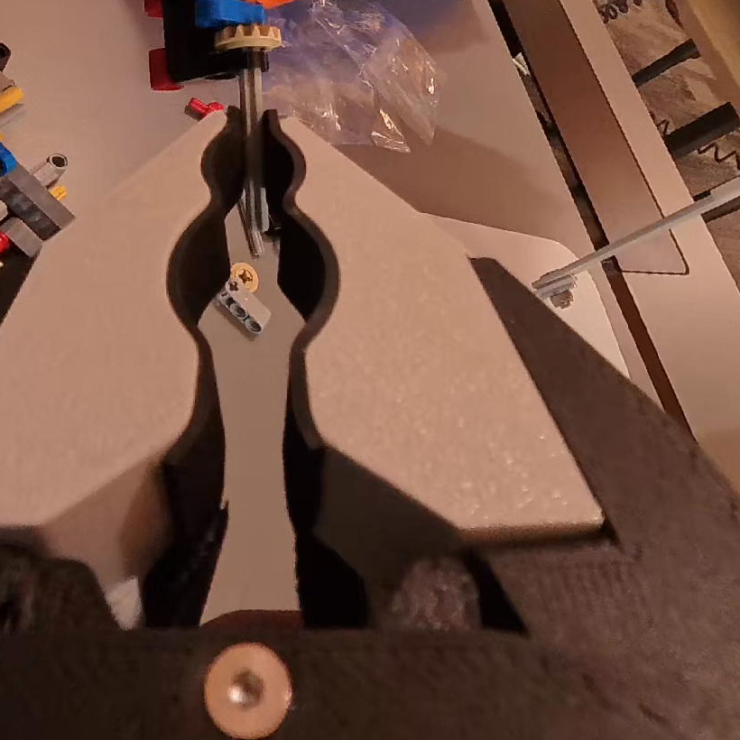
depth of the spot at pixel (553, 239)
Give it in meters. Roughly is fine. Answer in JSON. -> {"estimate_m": 0.44}
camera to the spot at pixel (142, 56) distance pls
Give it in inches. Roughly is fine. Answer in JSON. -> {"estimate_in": 11}
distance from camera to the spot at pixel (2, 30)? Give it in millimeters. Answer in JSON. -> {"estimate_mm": 230}
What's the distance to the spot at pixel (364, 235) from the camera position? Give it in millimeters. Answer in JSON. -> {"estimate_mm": 98}
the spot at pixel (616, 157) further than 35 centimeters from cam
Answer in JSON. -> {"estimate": true}
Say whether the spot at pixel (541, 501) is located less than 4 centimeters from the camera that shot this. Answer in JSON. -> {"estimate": false}
